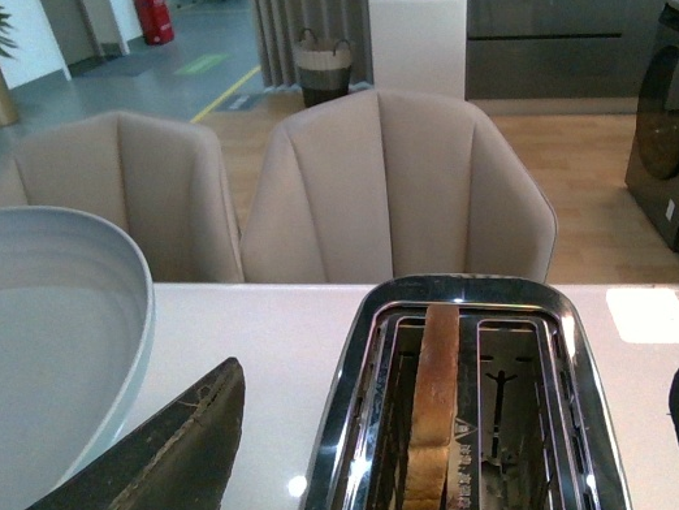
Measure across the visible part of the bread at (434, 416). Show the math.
Real span: about 1.9 cm
Edges: (413, 414), (454, 418)
Span in pixels = sqrt((454 - 413)^2 + (418 - 414)^2) = 41 px
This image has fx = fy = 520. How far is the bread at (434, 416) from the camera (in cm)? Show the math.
Distance = focal length * real span / span in pixels = 520 * 1.9 / 41 = 24.1 cm
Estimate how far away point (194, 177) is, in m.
0.779
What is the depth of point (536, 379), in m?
0.330
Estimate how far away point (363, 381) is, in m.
0.304
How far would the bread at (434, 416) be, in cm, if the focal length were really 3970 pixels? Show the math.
Distance = focal length * real span / span in pixels = 3970 * 1.9 / 41 = 184.0 cm
